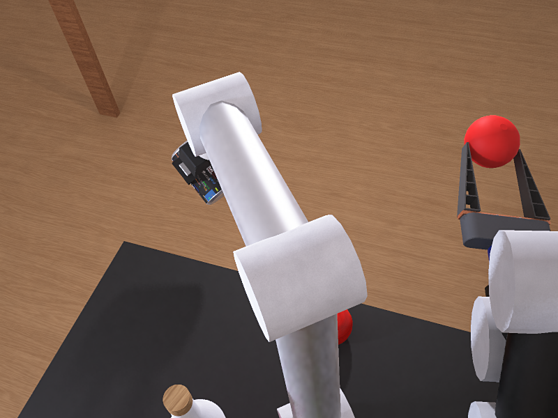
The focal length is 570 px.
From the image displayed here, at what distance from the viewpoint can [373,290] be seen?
6.821ft

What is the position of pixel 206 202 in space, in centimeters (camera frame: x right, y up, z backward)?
(-12.7, 1.2, -101.3)

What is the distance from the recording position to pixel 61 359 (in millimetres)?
1004

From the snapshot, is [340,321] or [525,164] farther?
[340,321]

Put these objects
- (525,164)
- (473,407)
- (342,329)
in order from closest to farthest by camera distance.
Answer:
(473,407) → (525,164) → (342,329)

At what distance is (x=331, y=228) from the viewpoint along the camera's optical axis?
1.549 ft

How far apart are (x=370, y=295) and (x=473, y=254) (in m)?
0.423

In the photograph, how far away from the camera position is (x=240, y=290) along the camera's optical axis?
1.057m

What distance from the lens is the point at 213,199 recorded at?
3.285 feet

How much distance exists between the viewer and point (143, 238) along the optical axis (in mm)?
2312

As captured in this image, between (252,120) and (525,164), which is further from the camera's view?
(525,164)

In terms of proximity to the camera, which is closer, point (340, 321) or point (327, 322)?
point (327, 322)

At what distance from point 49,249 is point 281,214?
2037 mm

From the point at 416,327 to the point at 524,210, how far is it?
28.2 cm

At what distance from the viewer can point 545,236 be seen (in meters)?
0.559

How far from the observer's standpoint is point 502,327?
573 mm

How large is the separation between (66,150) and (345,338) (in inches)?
82.24

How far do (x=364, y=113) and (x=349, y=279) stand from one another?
2260mm

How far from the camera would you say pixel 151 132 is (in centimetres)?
268.3

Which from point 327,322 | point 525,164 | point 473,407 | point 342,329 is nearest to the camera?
point 327,322

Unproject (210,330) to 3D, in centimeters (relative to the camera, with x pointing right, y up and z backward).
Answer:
(-12.1, -21.5, -101.3)

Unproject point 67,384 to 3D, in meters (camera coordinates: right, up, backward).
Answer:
(-0.360, -0.298, -0.975)

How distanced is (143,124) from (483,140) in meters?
2.135
